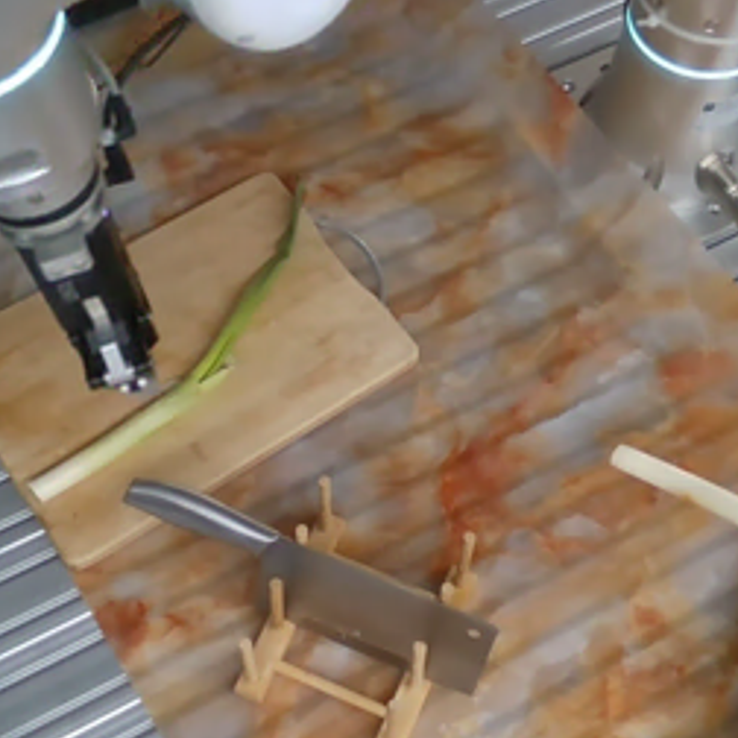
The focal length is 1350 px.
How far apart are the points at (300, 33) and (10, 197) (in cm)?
19.2
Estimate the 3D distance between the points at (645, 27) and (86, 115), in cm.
55.3
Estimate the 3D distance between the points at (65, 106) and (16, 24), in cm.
6.1
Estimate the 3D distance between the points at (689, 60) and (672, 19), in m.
0.04
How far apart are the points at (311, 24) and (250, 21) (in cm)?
3.6
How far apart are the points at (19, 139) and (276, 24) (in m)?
0.16
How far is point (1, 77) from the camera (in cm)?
63.9
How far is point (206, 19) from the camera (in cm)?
58.5
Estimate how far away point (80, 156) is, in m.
0.70
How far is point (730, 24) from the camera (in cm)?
103.6
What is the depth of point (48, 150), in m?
0.69
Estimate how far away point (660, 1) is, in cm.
105.2
